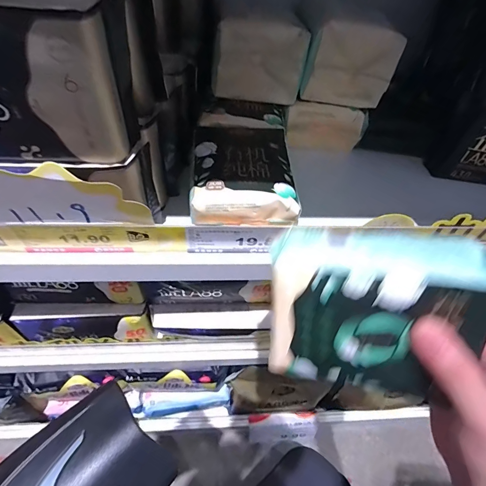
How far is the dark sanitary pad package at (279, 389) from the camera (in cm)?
58.2
